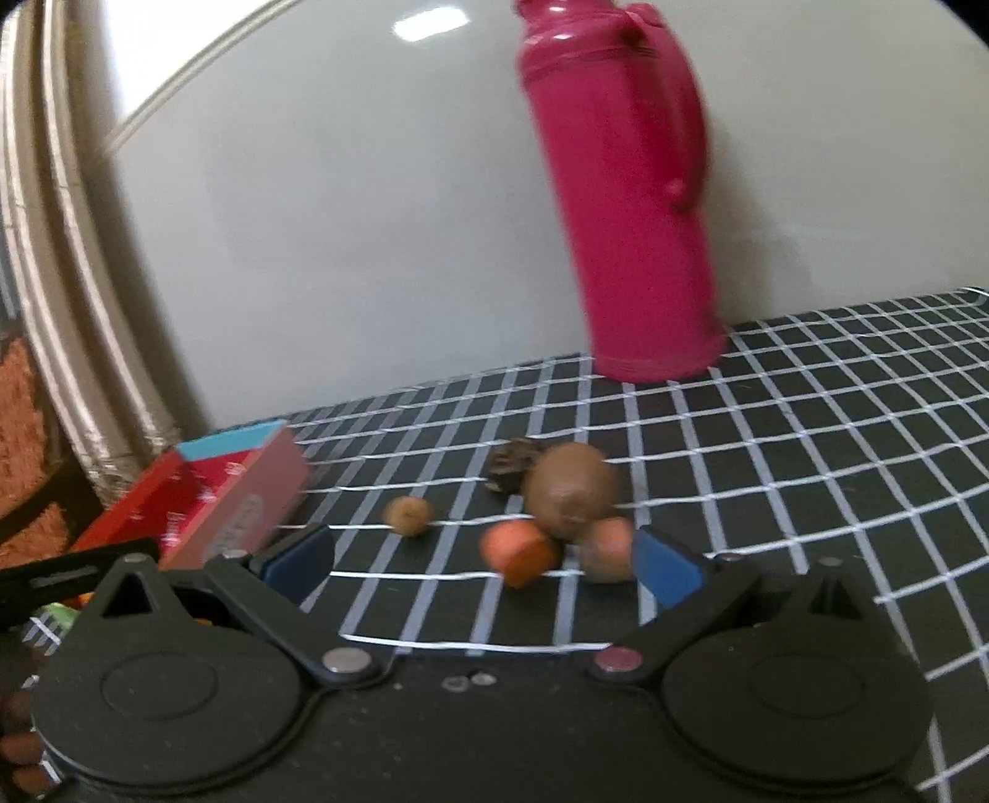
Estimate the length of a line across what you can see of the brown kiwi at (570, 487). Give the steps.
Real size ≈ 4.6 cm
Edge pixels: (533, 515), (606, 462)
Size in the image = √((606 - 533)² + (515 - 462)²) = 90 px
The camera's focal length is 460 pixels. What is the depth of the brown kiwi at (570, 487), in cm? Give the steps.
Depth = focal length · real size / size in the image = 460 · 4.6 / 90 = 23.5 cm
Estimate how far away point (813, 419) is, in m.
0.259
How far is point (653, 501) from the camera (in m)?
0.250
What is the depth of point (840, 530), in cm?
17.7
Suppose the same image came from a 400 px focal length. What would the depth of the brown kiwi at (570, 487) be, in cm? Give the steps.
Depth = focal length · real size / size in the image = 400 · 4.6 / 90 = 20.4 cm
